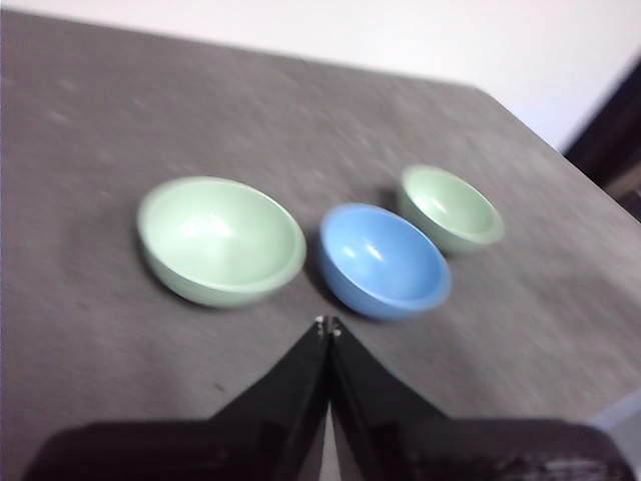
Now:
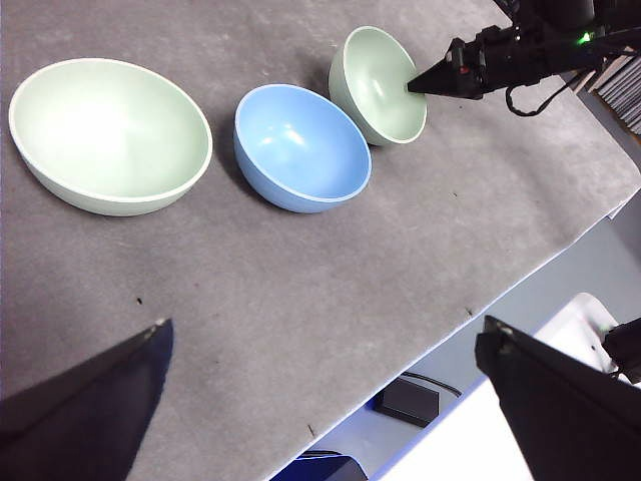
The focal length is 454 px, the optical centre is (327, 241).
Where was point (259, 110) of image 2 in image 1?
[342, 227]
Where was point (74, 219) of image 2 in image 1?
[174, 308]
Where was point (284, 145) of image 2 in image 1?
[363, 259]
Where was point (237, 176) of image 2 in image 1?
[318, 284]
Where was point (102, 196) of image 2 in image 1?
[204, 282]
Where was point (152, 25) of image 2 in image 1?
[257, 162]
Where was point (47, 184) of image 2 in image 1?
[160, 271]
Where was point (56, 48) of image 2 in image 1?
[180, 175]
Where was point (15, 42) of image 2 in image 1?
[149, 169]
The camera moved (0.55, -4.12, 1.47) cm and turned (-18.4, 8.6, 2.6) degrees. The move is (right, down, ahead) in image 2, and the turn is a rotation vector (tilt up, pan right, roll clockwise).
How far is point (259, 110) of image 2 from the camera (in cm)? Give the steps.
Match in image 1: (342, 227)
Lens distortion: small
Corrected for the turn = (342, 227) rotated by (18.4, -8.6, -2.6) degrees = (268, 74)
Parallax in y = 74 - 110 = -36 px
Pixels from centre = 74 - 241 = -167 px
Depth = (focal length * move down - pixels from centre * move ahead) / parallax = (454 * (-4.12) - (-167) * 1.47) / (-36) = (-1870.48 - (-245.49)) / (-36) = -1624.99 / (-36) = 45.1 cm
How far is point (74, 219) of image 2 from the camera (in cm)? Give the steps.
Match in image 1: (174, 308)
Lens distortion: small
Corrected for the turn = (174, 308) rotated by (18.4, -8.6, -2.6) degrees = (93, 169)
Parallax in y = 169 - 219 = -50 px
Pixels from centre = 169 - 241 = -72 px
Depth = (focal length * move down - pixels from centre * move ahead) / parallax = (454 * (-4.12) - (-72) * 1.47) / (-50) = (-1870.48 - (-105.84)) / (-50) = -1764.64 / (-50) = 35.3 cm
